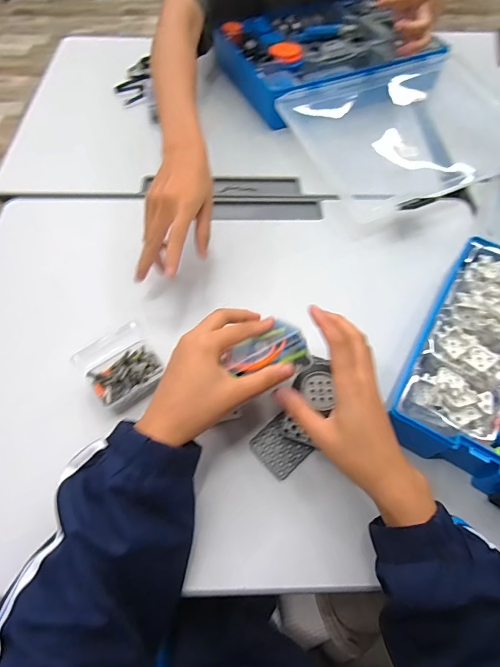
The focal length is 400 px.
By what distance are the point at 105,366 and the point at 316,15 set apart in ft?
2.579

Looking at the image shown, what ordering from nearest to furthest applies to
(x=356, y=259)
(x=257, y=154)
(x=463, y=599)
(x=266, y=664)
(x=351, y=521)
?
(x=463, y=599)
(x=351, y=521)
(x=266, y=664)
(x=356, y=259)
(x=257, y=154)

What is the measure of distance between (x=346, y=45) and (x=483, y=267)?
1.781 feet

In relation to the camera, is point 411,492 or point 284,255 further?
point 284,255

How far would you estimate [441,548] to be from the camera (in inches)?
12.17

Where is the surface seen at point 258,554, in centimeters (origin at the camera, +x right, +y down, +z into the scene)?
(0.8, 20.6, 37.3)

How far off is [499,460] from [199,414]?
0.264 metres

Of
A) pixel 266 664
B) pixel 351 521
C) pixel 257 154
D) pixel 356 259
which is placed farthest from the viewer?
pixel 257 154

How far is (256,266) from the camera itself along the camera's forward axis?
1.788ft

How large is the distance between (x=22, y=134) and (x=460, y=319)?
0.710m

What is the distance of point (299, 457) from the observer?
0.405 meters

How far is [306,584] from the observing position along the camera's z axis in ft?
1.187

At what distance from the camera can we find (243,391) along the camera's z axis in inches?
13.37

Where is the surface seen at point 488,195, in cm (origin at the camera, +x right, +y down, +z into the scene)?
(35.0, -20.2, 57.5)

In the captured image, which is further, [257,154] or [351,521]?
[257,154]

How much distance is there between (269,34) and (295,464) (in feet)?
2.482

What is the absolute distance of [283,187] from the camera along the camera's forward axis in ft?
2.005

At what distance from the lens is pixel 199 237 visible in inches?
18.45

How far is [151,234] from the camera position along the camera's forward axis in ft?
1.475

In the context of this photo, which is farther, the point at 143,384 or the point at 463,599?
the point at 143,384

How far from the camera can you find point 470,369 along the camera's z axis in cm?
39.1

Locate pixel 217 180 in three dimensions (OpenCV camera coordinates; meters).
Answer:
(-0.051, -0.240, 0.622)

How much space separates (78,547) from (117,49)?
2.862 ft
